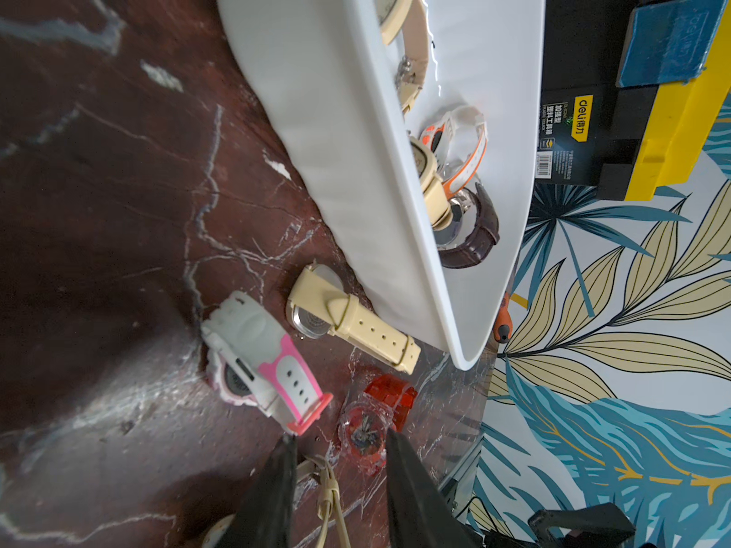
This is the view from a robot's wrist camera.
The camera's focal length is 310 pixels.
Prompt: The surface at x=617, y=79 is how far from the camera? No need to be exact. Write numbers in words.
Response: three hundred twenty-four millimetres

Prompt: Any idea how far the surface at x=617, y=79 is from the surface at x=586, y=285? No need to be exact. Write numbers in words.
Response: four hundred twenty-two millimetres

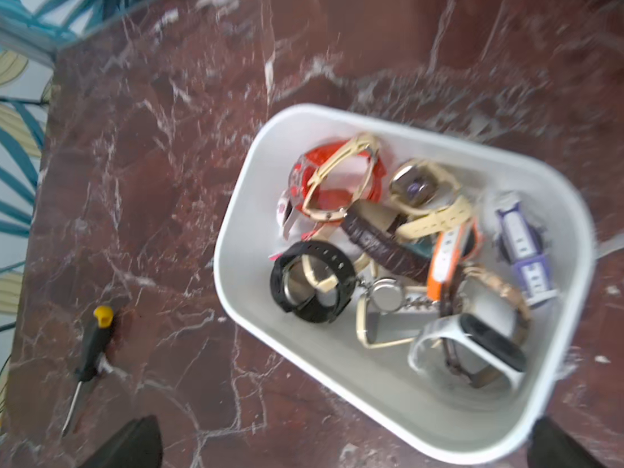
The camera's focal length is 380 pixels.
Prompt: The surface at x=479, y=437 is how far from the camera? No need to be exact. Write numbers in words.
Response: two hundred six millimetres

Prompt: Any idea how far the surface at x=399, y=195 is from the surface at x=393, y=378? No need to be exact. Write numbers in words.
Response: one hundred twenty-two millimetres

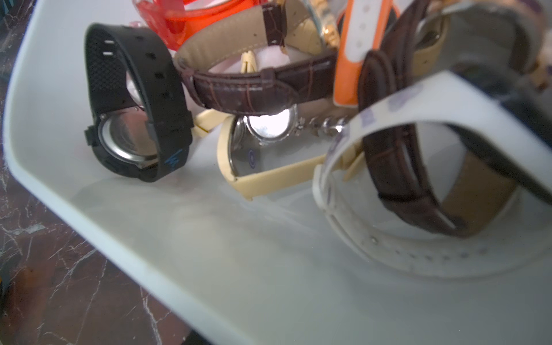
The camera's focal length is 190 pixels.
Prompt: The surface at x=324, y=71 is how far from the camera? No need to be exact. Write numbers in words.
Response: seventy-two millimetres

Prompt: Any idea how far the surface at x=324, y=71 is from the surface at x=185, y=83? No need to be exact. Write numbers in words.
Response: fifty-nine millimetres

